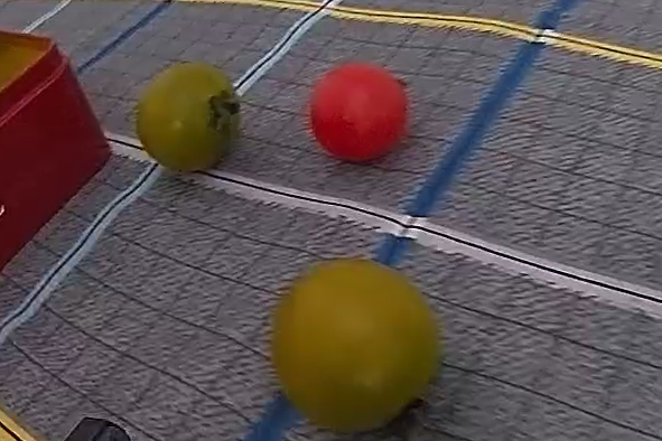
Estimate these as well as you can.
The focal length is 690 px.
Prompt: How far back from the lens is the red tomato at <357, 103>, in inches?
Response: 8.1 inches

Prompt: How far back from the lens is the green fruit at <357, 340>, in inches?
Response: 5.3 inches

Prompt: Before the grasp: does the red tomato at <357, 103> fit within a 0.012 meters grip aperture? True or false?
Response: false

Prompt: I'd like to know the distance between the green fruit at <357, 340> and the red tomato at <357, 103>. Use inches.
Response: 3.7 inches

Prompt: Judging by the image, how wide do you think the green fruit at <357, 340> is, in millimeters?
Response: 35 millimeters

